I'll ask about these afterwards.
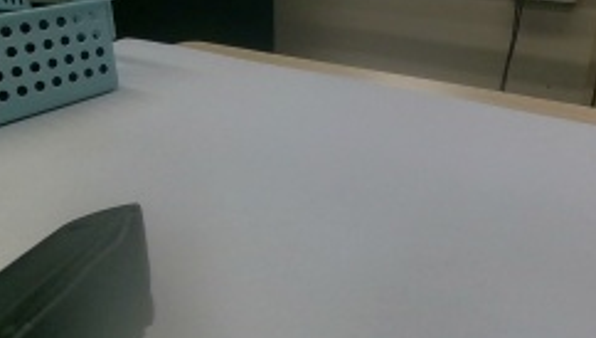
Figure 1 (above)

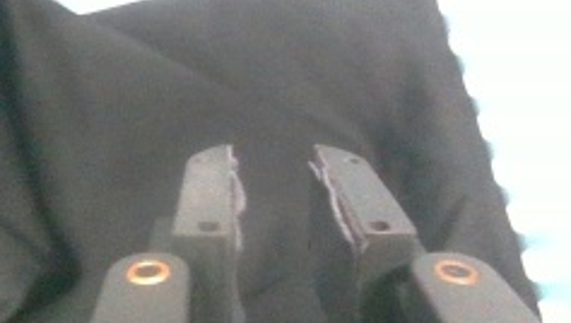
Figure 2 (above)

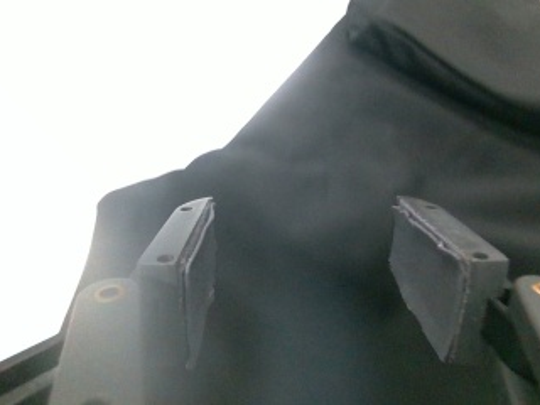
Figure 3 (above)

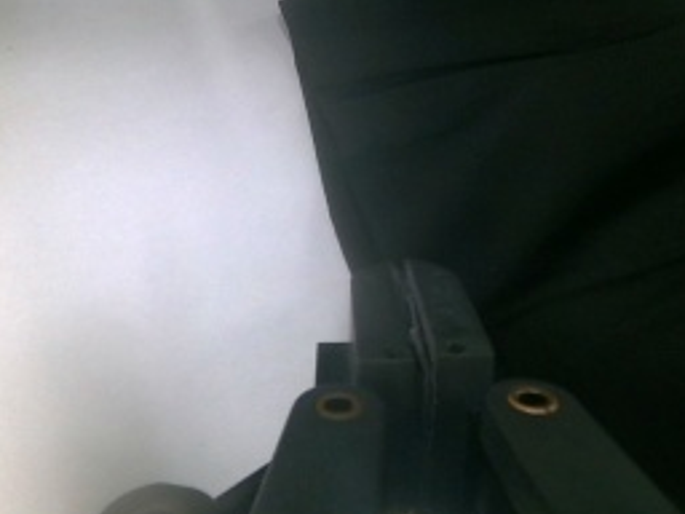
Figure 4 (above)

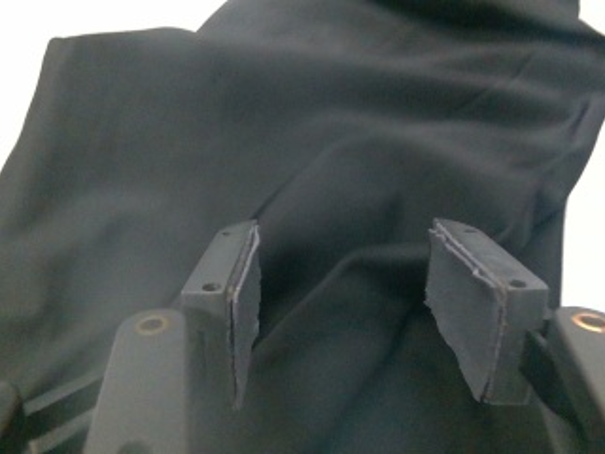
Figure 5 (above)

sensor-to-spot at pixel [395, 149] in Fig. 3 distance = 6.5 inches.
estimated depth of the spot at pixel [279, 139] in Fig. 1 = 15.8 inches.
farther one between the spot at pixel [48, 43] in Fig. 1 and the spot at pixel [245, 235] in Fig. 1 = The spot at pixel [48, 43] in Fig. 1.
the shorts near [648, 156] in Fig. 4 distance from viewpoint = 4.5 inches.
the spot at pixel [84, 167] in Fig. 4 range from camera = 6.3 inches.
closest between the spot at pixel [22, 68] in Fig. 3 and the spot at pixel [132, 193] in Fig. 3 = The spot at pixel [132, 193] in Fig. 3.
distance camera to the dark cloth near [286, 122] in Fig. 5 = 6.7 inches.
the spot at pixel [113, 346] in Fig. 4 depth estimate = 5.2 inches.
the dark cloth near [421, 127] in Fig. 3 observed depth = 6.7 inches.
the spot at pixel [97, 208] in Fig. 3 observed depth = 6.3 inches.
